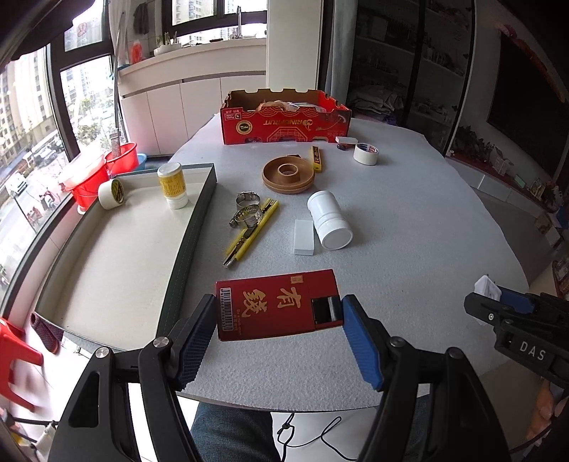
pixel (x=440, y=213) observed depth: 319 mm.
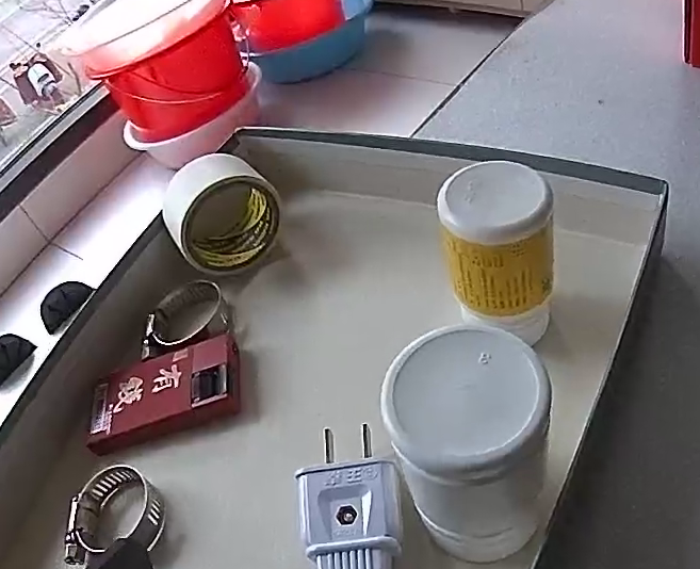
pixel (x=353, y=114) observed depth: 1383 mm.
